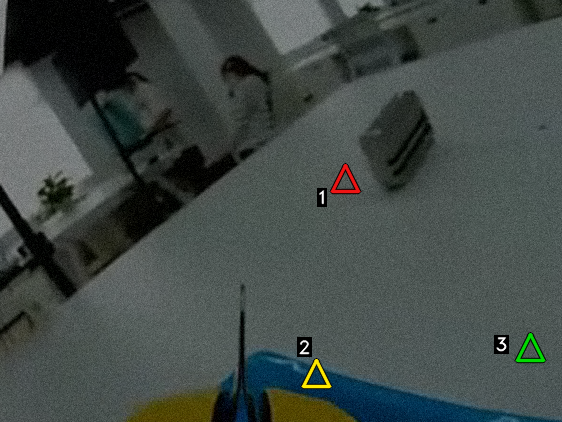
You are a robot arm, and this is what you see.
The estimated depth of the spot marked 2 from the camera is 16.7 centimetres.
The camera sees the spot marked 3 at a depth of 17.1 centimetres.
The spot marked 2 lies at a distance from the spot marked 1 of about 36.8 centimetres.
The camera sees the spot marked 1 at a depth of 51.1 centimetres.
